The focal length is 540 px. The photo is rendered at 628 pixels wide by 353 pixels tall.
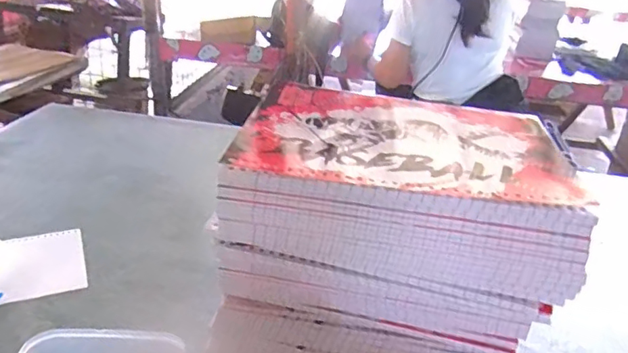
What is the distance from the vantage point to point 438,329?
34.2 cm

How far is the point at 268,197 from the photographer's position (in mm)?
294

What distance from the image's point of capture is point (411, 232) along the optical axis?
0.942 feet

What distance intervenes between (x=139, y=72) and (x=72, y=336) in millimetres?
2231

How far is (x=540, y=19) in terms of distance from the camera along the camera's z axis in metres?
2.322

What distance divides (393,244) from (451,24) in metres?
1.446

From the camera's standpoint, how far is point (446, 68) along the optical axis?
5.431 ft

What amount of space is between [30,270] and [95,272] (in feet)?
0.267

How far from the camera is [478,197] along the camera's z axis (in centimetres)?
27.8

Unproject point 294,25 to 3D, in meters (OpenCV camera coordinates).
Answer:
(-0.076, -0.579, 2.062)

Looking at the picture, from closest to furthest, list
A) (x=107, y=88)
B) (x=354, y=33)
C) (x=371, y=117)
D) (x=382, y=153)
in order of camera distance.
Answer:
1. (x=382, y=153)
2. (x=371, y=117)
3. (x=354, y=33)
4. (x=107, y=88)

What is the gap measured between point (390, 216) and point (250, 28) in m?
2.052

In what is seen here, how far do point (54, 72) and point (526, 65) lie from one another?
2.009m

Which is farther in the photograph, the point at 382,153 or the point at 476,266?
the point at 382,153

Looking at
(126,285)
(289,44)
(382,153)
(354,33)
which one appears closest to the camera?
(382,153)

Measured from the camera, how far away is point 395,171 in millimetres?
299

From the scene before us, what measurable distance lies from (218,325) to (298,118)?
6.09 inches

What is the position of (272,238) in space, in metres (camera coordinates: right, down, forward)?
(-0.024, 0.035, 0.306)

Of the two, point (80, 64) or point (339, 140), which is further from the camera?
point (80, 64)

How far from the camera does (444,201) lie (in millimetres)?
280

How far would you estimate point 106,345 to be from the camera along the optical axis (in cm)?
52.9

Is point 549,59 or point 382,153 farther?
point 549,59

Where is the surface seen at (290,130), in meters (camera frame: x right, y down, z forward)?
(-0.015, -0.029, 0.338)
